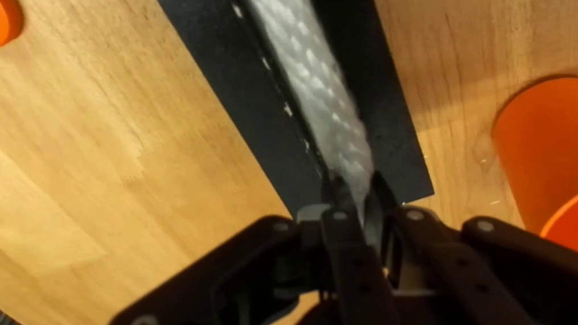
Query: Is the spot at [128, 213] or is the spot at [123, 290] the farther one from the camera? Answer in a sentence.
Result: For the spot at [128, 213] versus the spot at [123, 290], the deeper object is the spot at [123, 290].
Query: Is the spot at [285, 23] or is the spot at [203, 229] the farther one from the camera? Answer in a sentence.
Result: For the spot at [285, 23] versus the spot at [203, 229], the deeper object is the spot at [203, 229].
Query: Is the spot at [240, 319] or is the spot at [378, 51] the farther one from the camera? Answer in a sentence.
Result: For the spot at [240, 319] versus the spot at [378, 51], the deeper object is the spot at [378, 51].
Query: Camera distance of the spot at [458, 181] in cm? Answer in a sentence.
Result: From the viewpoint of this photo, the spot at [458, 181] is 26.9 centimetres away.
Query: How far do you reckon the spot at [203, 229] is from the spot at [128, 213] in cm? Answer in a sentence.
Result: The vector from the spot at [203, 229] to the spot at [128, 213] has a length of 5.3 centimetres.
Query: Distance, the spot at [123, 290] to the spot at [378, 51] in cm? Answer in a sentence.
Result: The vector from the spot at [123, 290] to the spot at [378, 51] has a length of 30.4 centimetres.
